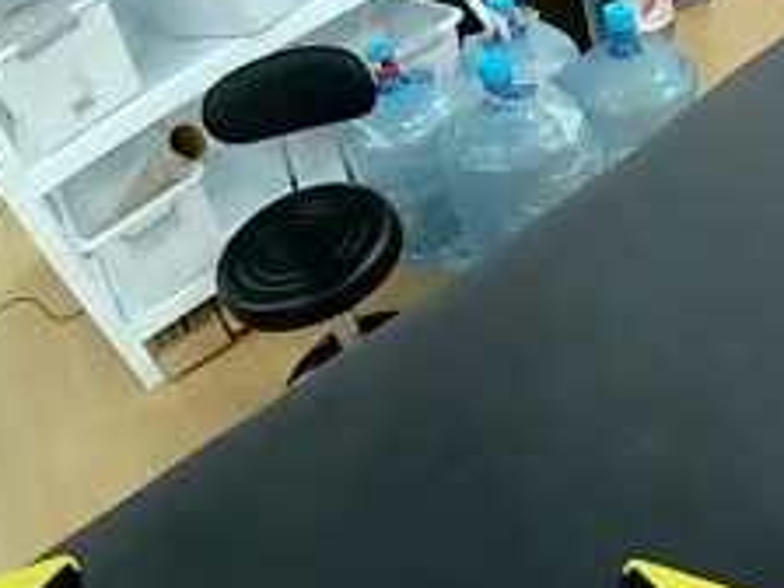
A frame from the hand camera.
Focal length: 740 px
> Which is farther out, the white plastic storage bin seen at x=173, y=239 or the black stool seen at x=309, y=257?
the white plastic storage bin
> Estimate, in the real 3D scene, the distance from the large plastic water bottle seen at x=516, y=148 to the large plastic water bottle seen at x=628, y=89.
about 25.8cm
